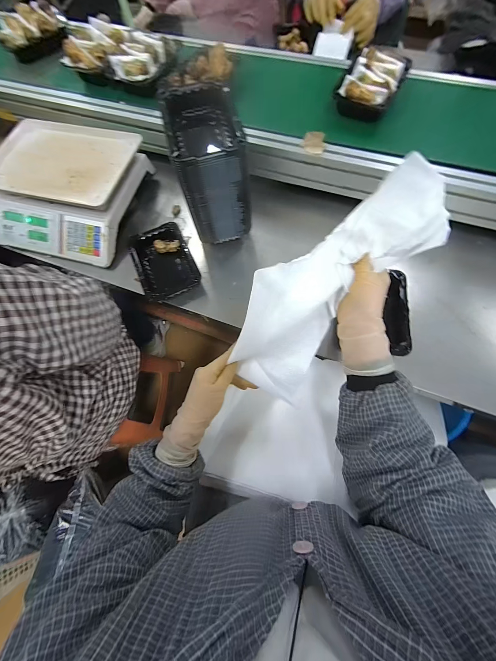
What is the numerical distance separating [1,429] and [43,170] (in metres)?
0.606

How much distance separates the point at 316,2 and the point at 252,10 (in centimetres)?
43.8

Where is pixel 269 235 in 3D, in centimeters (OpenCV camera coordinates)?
(5.4, -24.3, 65.3)

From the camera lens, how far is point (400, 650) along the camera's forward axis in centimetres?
15.6

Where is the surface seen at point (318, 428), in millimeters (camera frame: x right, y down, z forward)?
(122, 170, 440)

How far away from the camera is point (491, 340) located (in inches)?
21.06

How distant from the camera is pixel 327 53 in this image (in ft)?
2.639

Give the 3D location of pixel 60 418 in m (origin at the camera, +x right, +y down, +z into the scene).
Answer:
(-0.269, 0.127, 0.364)

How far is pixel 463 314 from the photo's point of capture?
55.3cm

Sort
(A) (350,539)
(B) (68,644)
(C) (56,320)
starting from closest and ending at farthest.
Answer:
(B) (68,644), (A) (350,539), (C) (56,320)

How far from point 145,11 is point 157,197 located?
125.1 centimetres

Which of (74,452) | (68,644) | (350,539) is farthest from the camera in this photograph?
(74,452)

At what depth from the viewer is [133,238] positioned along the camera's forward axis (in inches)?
25.51

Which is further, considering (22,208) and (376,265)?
(22,208)

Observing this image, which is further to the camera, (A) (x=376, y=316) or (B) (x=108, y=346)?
(B) (x=108, y=346)

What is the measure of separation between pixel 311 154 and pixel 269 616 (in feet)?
2.324

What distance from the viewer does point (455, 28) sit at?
1.018 metres

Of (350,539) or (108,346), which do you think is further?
(108,346)

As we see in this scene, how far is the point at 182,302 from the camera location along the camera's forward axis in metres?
0.583

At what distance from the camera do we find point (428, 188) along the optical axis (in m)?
0.306

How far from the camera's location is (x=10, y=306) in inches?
11.37

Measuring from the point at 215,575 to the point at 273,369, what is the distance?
9.38 inches

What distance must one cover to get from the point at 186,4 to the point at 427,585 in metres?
1.881
